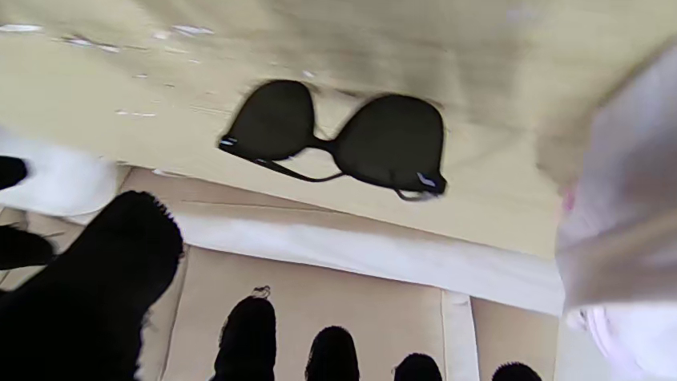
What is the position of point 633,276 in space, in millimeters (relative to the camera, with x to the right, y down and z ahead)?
(100, 29, 147)

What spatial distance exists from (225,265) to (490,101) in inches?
19.48

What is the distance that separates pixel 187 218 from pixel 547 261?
0.521 metres

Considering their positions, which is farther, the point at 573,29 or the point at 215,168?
the point at 215,168

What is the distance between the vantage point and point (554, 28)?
182mm

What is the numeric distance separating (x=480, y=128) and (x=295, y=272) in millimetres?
381

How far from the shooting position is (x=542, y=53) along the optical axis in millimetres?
197

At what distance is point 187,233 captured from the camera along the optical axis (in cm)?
69.0

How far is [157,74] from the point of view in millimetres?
367

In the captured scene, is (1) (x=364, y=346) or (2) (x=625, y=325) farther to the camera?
(1) (x=364, y=346)

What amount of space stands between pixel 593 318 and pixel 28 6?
39.9cm

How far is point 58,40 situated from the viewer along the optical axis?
355 millimetres

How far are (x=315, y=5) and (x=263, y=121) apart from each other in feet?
0.263

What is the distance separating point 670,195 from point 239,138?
214 mm

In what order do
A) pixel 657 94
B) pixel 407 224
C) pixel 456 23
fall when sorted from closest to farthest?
pixel 657 94, pixel 456 23, pixel 407 224

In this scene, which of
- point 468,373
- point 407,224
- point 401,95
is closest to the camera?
point 401,95

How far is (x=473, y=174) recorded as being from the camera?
0.350 metres

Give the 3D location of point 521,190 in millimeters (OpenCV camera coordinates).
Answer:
(147, 0, 352)

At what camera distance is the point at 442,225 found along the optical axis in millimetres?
505

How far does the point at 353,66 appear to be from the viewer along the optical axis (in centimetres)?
25.9

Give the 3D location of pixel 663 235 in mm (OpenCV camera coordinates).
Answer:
(103, 14, 137)

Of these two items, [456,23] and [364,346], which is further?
[364,346]

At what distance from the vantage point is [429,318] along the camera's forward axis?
1.629 ft
